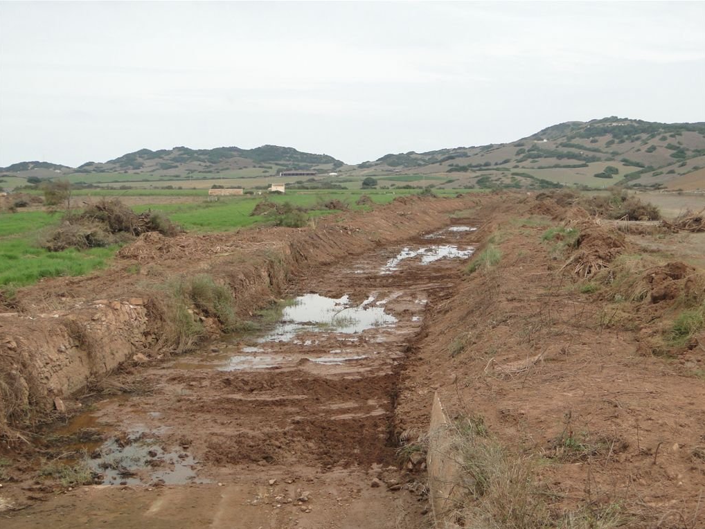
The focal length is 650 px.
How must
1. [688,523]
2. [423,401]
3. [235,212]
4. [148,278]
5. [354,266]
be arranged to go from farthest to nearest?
[235,212] > [354,266] > [148,278] > [423,401] > [688,523]

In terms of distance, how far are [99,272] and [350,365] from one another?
25.7 feet

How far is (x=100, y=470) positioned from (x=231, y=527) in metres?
2.20

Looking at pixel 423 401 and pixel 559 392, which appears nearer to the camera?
pixel 559 392

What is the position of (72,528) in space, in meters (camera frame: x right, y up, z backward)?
(-2.50, -2.35, -5.76)

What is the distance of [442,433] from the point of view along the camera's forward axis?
6135 millimetres

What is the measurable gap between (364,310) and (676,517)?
11.6 meters

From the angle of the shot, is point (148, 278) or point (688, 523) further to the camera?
point (148, 278)

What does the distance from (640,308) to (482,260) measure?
8.92m

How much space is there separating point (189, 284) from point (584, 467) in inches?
387

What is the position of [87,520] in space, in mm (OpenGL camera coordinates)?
(-2433, -2350, -5935)

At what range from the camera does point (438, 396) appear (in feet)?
24.2

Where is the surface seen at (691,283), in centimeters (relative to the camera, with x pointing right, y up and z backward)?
(500, -28, -953)

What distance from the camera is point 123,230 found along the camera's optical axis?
2316 cm

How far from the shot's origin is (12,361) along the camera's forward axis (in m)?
8.39

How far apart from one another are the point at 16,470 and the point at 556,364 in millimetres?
6481

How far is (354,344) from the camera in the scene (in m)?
12.4

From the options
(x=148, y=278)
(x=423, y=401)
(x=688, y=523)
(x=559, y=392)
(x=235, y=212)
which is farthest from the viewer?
(x=235, y=212)

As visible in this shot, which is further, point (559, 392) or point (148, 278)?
point (148, 278)

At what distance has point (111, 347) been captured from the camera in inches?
425

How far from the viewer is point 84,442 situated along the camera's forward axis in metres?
7.97

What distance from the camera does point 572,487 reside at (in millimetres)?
4776

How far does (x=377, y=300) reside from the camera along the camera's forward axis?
16843 millimetres
